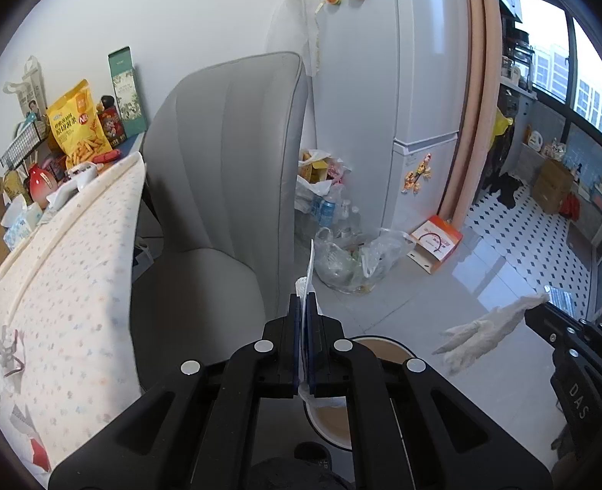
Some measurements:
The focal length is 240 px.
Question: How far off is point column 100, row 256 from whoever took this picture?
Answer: 8.2 inches

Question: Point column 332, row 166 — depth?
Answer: 40.1 inches

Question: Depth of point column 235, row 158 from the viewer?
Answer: 15.8 inches

